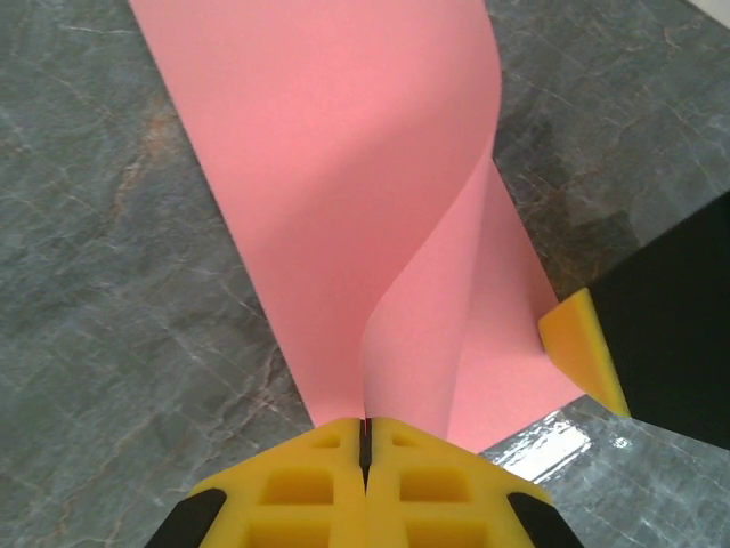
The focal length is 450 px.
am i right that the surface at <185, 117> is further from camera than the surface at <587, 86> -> No
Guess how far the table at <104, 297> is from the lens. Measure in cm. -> 13.5 cm
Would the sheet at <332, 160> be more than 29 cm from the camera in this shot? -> No
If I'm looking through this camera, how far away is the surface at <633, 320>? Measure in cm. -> 10.8 cm
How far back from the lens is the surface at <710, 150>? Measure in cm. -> 17.2 cm
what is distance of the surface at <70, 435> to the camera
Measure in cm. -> 13.0 cm
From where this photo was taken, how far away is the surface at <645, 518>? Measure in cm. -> 15.4 cm
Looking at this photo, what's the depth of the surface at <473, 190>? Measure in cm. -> 15.6 cm
